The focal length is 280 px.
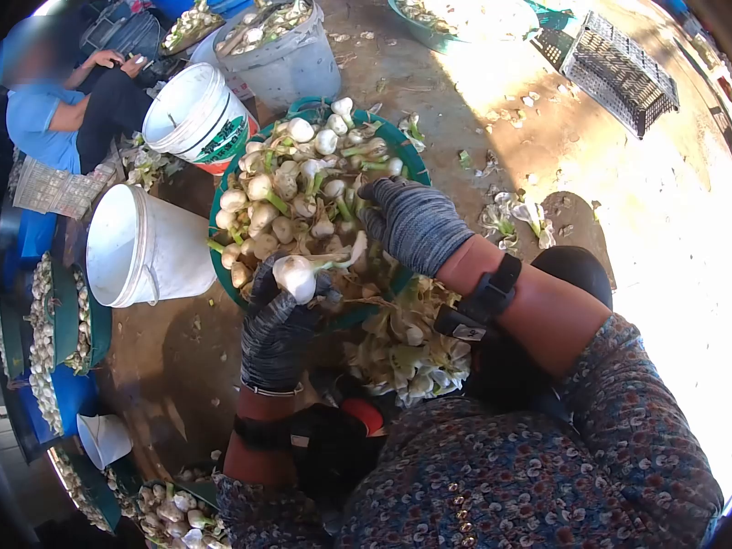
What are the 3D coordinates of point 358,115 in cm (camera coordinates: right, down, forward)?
(-1.8, -37.4, 58.8)

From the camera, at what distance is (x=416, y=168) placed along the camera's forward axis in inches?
21.87

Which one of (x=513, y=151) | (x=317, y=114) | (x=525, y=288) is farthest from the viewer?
(x=513, y=151)

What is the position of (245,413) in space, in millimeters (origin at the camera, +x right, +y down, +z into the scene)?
(-131, 150, 259)

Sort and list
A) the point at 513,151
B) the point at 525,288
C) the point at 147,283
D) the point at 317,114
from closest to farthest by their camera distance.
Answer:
the point at 525,288 < the point at 147,283 < the point at 317,114 < the point at 513,151

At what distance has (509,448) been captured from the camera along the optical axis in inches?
7.88

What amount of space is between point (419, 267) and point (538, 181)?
643mm

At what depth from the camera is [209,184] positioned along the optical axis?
0.836 m

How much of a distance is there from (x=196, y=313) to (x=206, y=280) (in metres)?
0.137

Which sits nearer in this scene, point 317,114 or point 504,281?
point 504,281

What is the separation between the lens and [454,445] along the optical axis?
9.51 inches

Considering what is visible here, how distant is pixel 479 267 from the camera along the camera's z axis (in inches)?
9.59

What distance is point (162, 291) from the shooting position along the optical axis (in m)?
0.587

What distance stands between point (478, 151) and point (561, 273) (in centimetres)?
53.0

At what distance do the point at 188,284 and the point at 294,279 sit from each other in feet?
1.978

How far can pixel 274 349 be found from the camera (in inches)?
10.52

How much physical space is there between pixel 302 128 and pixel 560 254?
1.825 feet

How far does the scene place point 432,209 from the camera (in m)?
0.265

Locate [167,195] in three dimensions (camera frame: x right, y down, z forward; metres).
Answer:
(-0.783, -0.317, 0.880)

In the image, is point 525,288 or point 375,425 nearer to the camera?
point 525,288

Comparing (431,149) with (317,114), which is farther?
(431,149)

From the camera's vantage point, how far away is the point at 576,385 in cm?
21.7

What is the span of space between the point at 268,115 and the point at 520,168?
32.92 inches
